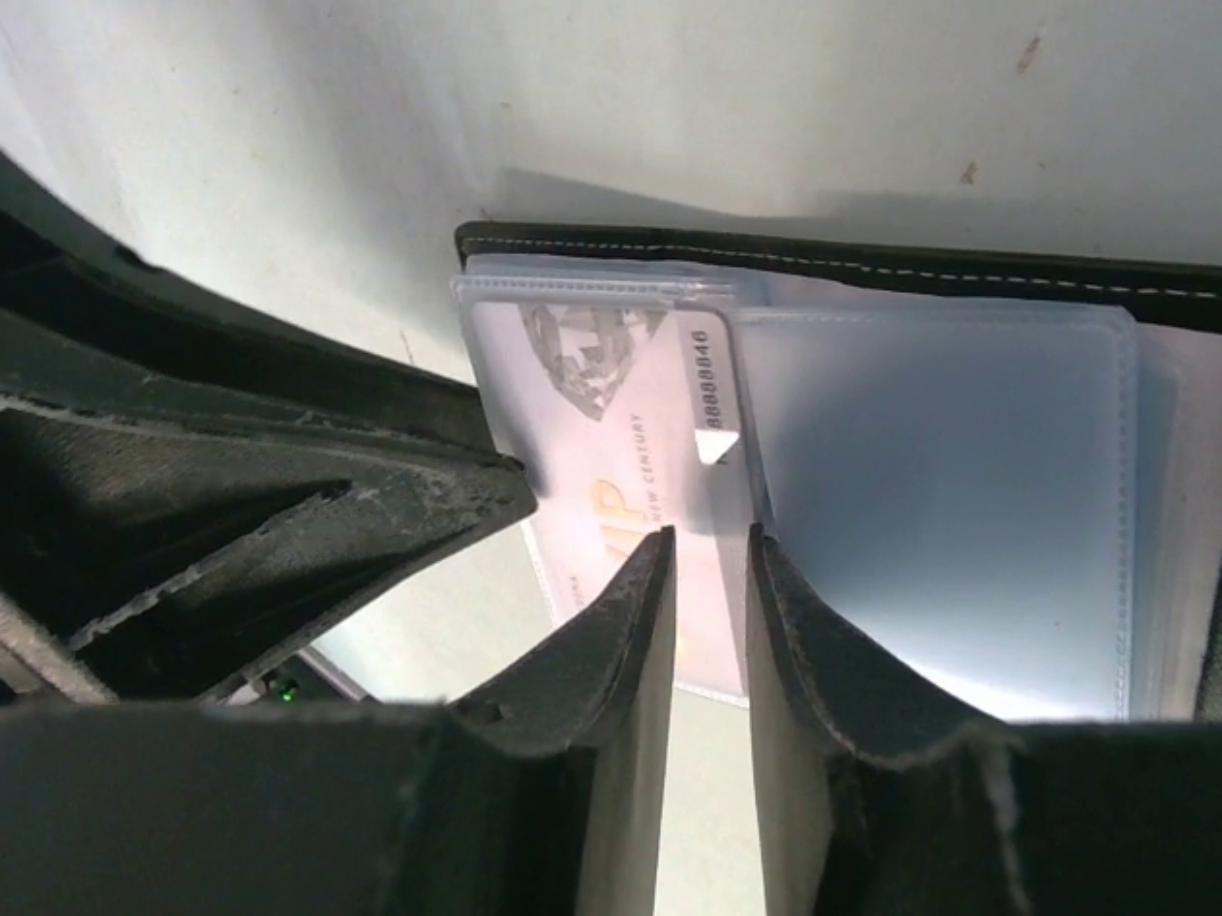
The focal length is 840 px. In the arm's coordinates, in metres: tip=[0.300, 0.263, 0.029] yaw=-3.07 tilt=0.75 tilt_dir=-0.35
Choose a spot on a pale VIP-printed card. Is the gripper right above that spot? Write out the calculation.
Pale VIP-printed card: at (605, 378)
Where the gripper would land: (720, 543)
Offset right in the picture: about -0.024 m
Offset up in the picture: about 0.026 m
Picture right, in the arm's axes = (cos(yaw), sin(yaw)) = (cos(-3.07), sin(-3.07)) = (-0.997, -0.072)
Picture up, in the arm's axes = (-sin(yaw), cos(yaw)) = (0.072, -0.997)
Move = offset right * picture right + offset up * picture up = -0.024 * (-0.997, -0.072) + 0.026 * (0.072, -0.997) = (0.026, -0.024) m
New position = tip + move = (0.300, 0.263) + (0.026, -0.024) = (0.326, 0.239) m
Distance to move = sqrt(0.026^2 + (-0.024)^2) = 0.035 m
Lined up (within 0.02 m)? 0.035 >= 0.02, so no
